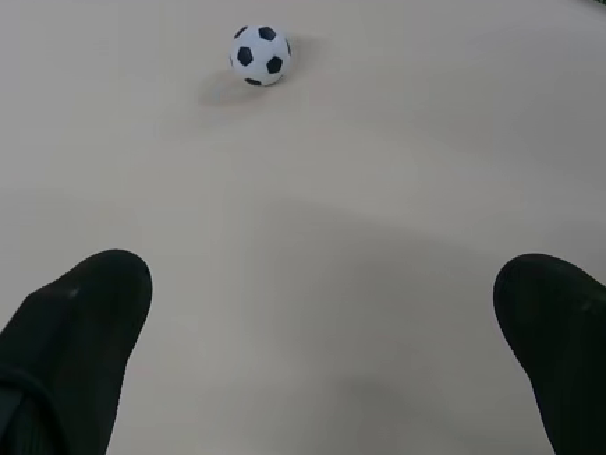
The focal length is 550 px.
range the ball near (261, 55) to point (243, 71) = 0.4 inches
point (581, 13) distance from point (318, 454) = 7.4 inches
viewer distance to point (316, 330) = 5.4 inches
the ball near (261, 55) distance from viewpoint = 8.6 inches
